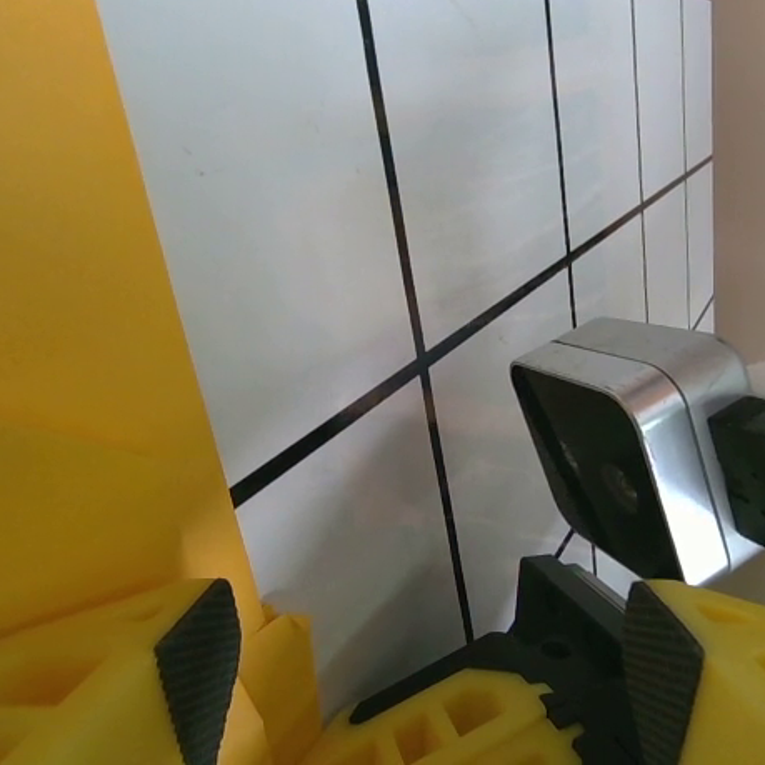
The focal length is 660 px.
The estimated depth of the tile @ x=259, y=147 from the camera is 109 mm.
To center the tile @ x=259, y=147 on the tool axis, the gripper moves 29 mm left and 57 mm up.
